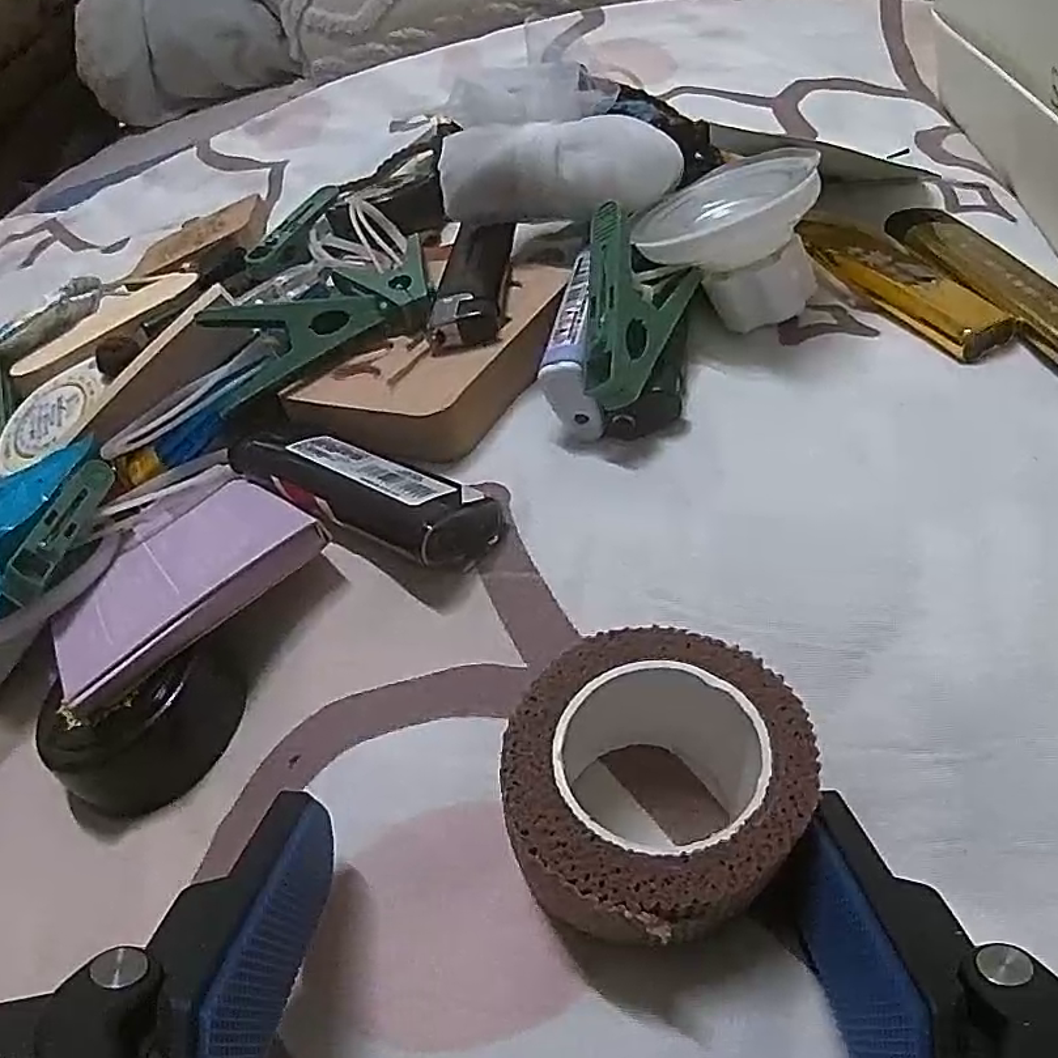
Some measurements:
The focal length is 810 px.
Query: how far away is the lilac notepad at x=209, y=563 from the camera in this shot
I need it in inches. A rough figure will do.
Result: 6 inches.
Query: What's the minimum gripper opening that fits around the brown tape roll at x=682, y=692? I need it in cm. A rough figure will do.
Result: 4 centimetres.
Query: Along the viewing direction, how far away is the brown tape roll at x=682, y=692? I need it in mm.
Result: 113 millimetres.
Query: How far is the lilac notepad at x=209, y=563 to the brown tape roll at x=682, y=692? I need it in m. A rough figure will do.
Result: 0.11 metres.
